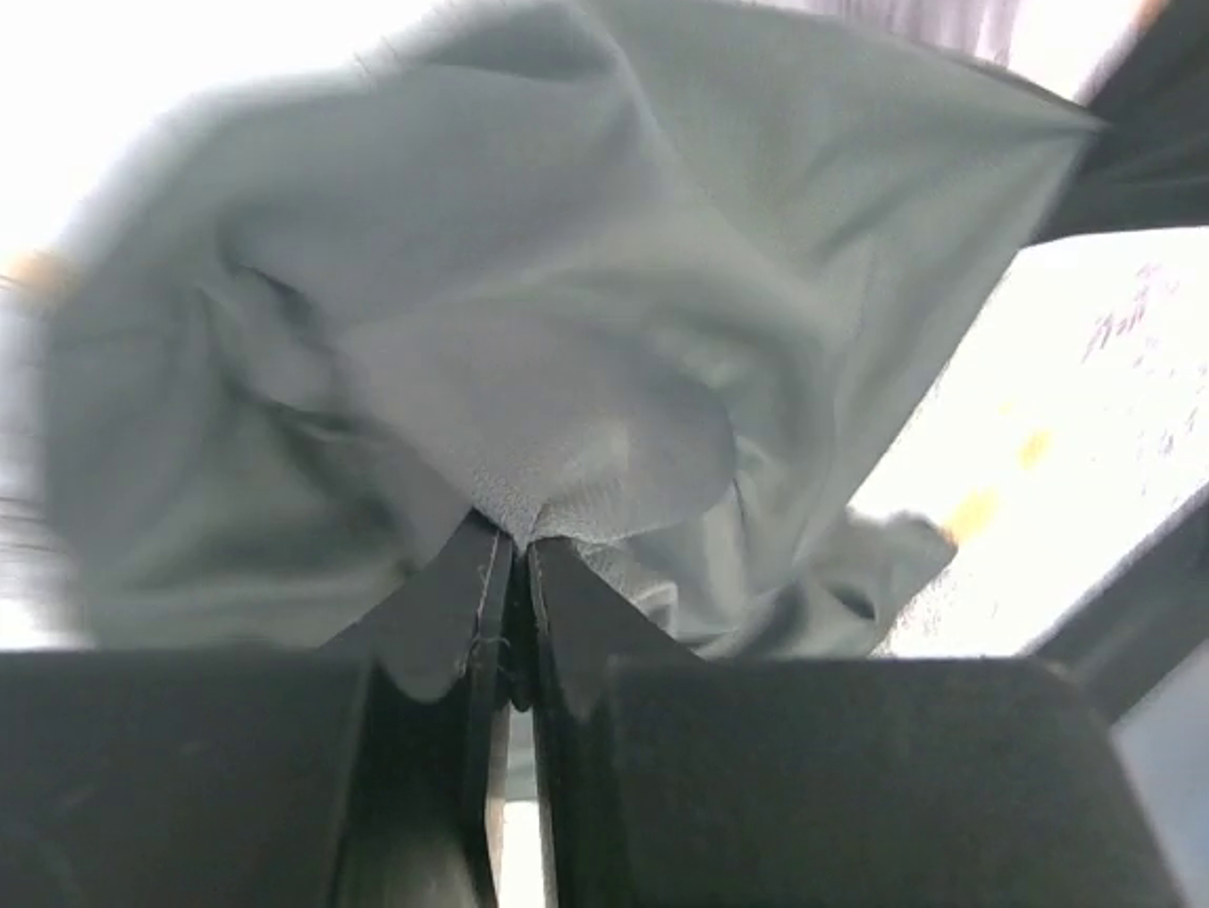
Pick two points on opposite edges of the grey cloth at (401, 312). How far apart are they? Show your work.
Real size ≈ 26.1 cm
Edge pixels: (59, 306), (968, 322)
Size in pixels = sqrt((968 - 59)^2 + (322 - 306)^2) = 909 px
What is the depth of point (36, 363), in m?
0.219
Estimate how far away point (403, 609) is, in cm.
8.9
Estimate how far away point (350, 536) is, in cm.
23.9
